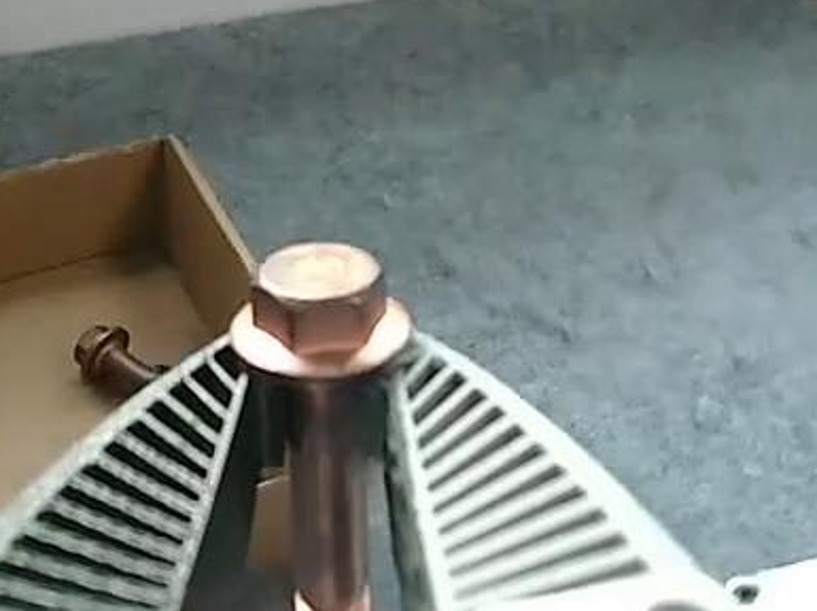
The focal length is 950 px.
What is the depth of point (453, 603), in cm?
7.9
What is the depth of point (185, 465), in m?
0.100
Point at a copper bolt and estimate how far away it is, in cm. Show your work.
Location: (107, 363)
Edge pixels: (87, 383), (129, 346)
Size in the image = sqrt((129 - 87)^2 + (383 - 346)^2) = 56 px
Actual size: about 2.0 cm
Depth = focal length * actual size / size in the image = 950 * 2.0 / 56 = 33.9 cm
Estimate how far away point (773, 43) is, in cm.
55.9
